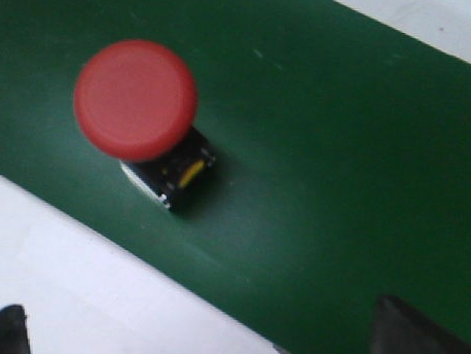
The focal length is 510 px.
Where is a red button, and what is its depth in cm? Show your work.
Pixel: (135, 90)
Endpoints: (93, 142), (178, 56)
Size in the image = sqrt((178 - 93)**2 + (142 - 56)**2) = 121 px
Physical size ~ 3.9 cm
Distance from the camera = focal length * physical size / size in the image = 510 * 3.9 / 121 = 16.4 cm
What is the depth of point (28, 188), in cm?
22.7
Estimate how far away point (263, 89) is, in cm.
23.1
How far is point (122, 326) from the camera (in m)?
0.282
